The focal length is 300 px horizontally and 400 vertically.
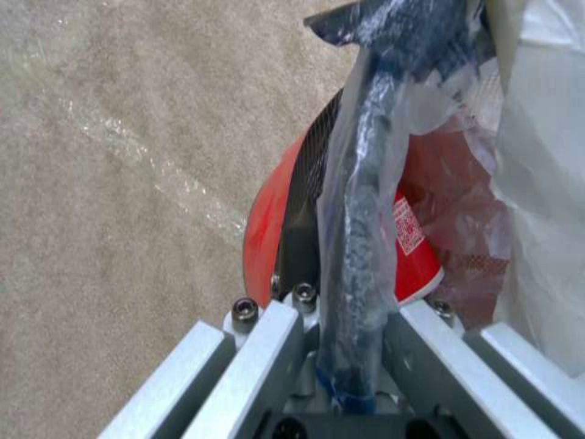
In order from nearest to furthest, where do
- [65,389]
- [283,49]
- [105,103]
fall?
[65,389], [105,103], [283,49]

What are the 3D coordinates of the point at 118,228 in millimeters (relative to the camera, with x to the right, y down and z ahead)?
(-229, 11, 395)

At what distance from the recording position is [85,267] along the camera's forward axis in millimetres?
369

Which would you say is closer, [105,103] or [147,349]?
[147,349]

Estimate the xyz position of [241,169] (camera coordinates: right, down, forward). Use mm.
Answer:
(-81, -59, 485)

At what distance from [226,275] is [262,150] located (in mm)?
175

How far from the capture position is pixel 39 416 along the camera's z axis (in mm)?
313

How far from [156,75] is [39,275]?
0.27 m

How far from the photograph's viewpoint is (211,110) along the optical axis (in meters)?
0.50

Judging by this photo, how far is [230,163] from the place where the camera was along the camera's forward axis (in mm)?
482

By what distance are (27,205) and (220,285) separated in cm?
24.7

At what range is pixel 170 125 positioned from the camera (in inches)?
18.35

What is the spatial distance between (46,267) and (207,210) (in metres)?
0.20

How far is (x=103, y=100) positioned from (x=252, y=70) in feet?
0.81

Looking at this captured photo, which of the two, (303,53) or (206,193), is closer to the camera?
(206,193)

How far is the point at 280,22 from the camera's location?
24.39 inches

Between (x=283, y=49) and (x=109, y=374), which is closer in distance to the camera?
(x=109, y=374)

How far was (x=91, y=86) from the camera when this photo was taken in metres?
0.44

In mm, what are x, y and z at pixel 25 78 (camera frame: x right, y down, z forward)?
(-368, -145, 413)

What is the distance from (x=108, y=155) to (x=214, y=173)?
0.480ft

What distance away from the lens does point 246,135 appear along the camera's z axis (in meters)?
0.51

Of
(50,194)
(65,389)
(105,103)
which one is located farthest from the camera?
(105,103)

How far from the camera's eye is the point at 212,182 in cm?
46.2
